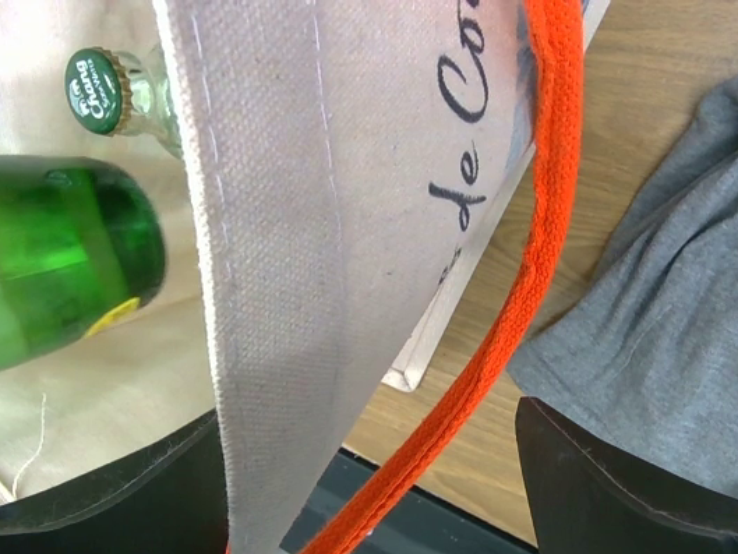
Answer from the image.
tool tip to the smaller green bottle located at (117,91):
0.138 metres
